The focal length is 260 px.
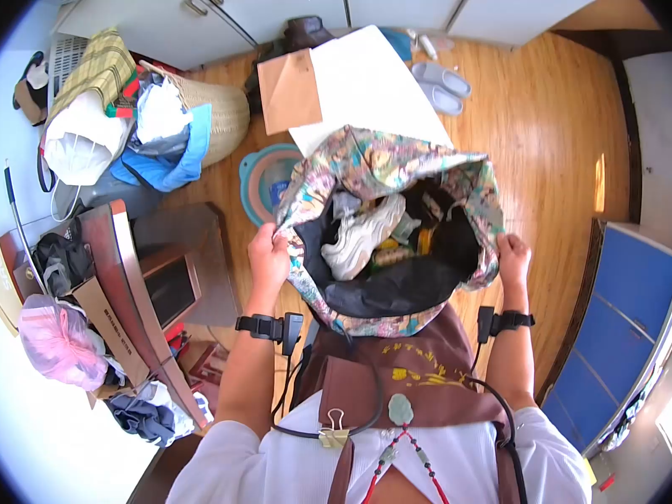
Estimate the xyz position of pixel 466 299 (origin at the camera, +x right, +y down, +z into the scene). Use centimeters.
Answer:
(62.0, 22.4, 110.4)

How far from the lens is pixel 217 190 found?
1.096m

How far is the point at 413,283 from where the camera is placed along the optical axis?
1.768 feet

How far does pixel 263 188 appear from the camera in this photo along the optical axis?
1.013 meters

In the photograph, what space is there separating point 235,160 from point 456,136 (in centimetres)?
95.8

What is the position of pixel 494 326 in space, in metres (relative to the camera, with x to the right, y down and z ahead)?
(0.282, 0.133, 0.383)

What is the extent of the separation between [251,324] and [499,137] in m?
1.152

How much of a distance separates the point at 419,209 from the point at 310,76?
0.504 metres

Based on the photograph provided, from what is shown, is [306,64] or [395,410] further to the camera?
[306,64]

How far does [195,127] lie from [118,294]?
507 mm

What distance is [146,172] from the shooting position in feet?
2.250

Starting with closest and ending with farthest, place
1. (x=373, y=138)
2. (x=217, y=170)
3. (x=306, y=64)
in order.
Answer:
(x=373, y=138), (x=306, y=64), (x=217, y=170)

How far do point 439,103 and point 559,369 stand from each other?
1705 millimetres

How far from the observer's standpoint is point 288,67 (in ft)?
1.968

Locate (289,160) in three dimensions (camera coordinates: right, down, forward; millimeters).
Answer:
(-189, -371, 985)

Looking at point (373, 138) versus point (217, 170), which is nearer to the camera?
point (373, 138)

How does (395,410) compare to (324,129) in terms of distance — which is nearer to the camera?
(395,410)

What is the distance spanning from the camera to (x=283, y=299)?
4.076 feet

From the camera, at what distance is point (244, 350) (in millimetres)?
340

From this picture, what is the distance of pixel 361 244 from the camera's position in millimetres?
605

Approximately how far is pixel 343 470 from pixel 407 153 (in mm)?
527

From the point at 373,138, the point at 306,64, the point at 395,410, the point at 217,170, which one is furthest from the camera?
the point at 217,170

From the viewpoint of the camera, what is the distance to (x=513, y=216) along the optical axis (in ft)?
3.143
